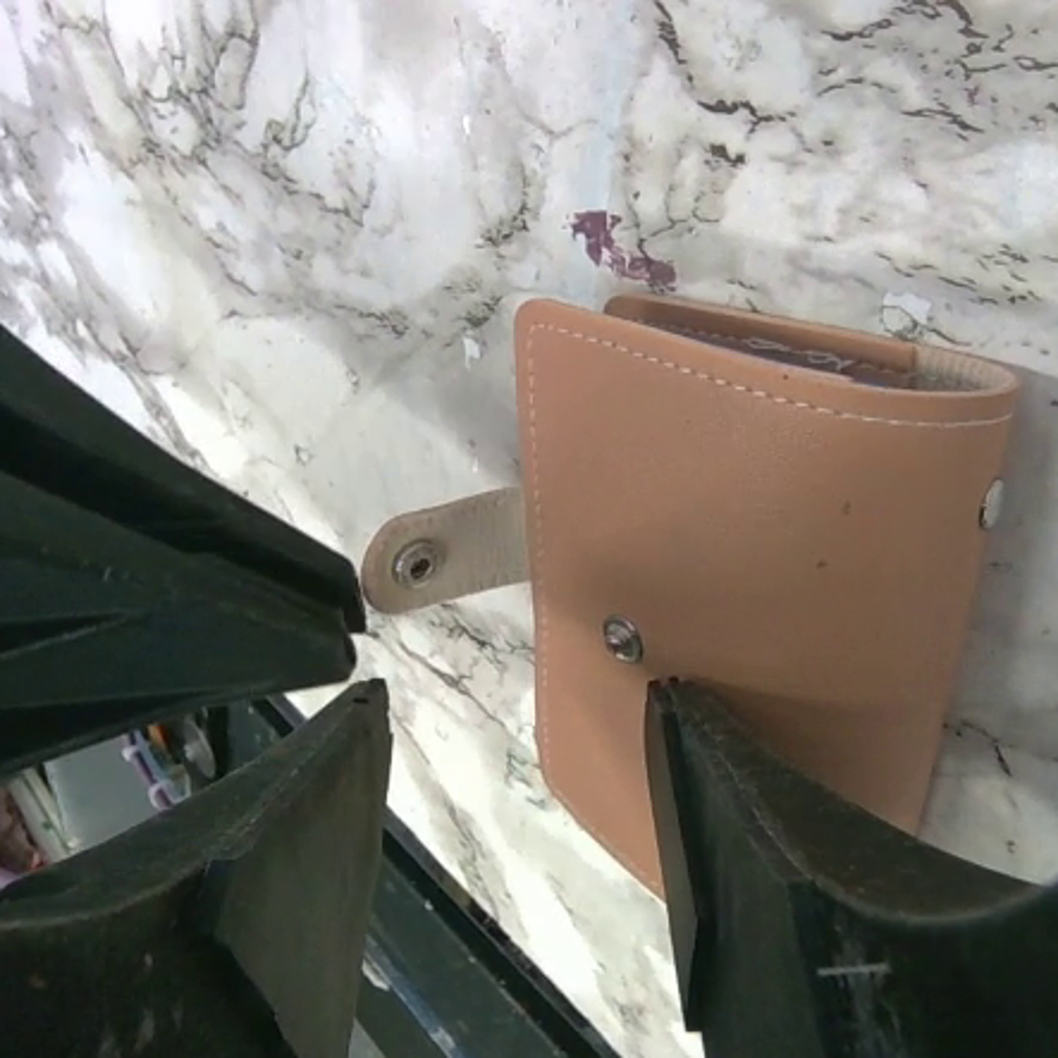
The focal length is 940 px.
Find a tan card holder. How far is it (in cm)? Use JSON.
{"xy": [758, 502], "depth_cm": 12.7}
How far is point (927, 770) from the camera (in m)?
0.14
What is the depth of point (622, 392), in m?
0.14
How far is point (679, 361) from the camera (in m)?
0.13
